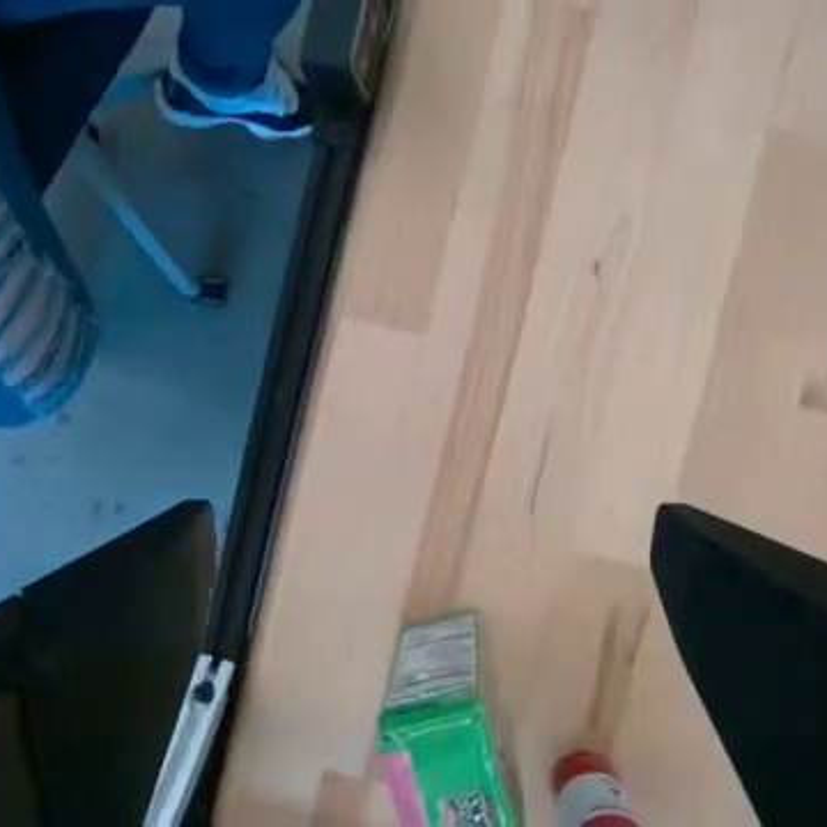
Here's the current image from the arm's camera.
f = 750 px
Prompt: If the arm reached for the image centre instead of the small red-capped bottle @ x=586, y=784, which way would it need to shift to reach the small red-capped bottle @ x=586, y=784, left or right?
Response: right

Prompt: To keep clear of the small red-capped bottle @ x=586, y=784, which way should the gripper head, left or right, from the camera's view?
Response: left

